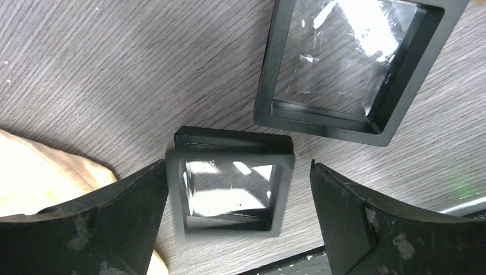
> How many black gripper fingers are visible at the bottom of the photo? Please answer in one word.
Two
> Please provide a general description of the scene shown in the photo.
Two dark, square-edged items with clear, reflective centres rest on a greyish surface with a wood-like grain. Two black gripper fingers extend into view from the bottom of the photo, and a pale cream and orange item is partly visible at the left.
> depth of the small black square tray located at x=232, y=189
Report lengths in inches. Round it.
Around 6 inches.
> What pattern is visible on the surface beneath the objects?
The surface has a streaked pattern that resembles wood grain.
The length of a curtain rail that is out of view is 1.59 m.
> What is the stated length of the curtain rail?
It is 1.59 m.
